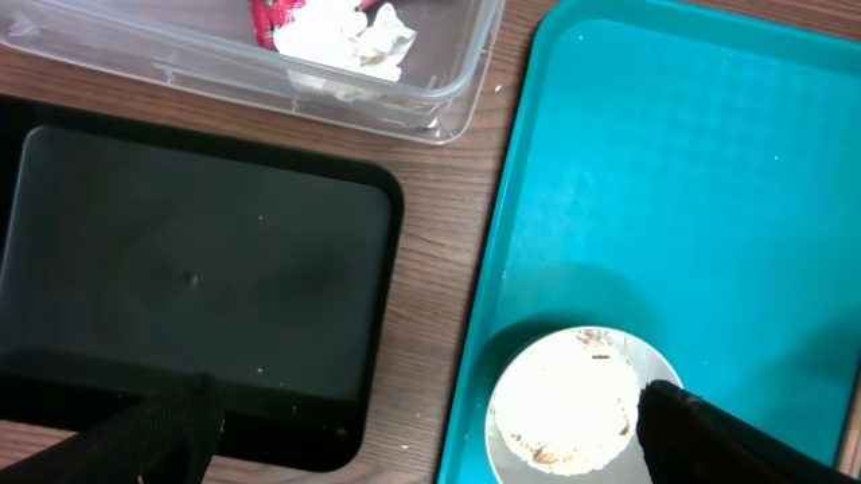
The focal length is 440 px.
### Would the black tray near (x=189, y=269) be left of centre in a horizontally flipped copy of this image?
No.

### To push the red-and-white wrapper near (x=276, y=20) toward the gripper, which side of it should your hand go on, right or left, as seen from the camera?
Left.

